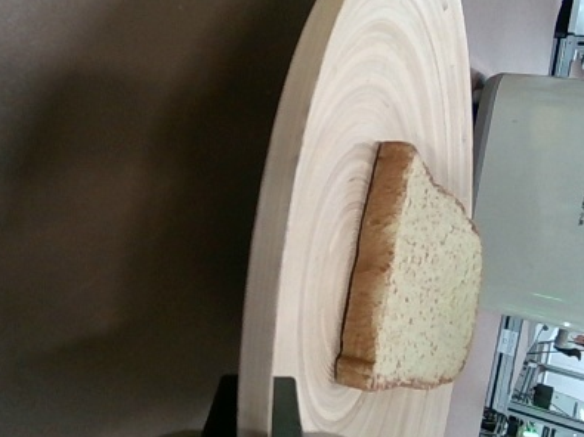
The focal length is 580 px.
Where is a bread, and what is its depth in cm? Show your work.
Position in the image: (416, 272)
Endpoints: (397, 386), (434, 181)
Span in the image = √((434 - 397)² + (386 - 181)²) = 208 px
Physical span ≈ 10.1 cm
Distance = focal length × physical span / span in the image = 580 × 10.1 / 208 = 28.2 cm
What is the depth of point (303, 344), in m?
0.217
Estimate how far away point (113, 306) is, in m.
0.174
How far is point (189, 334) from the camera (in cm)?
21.2
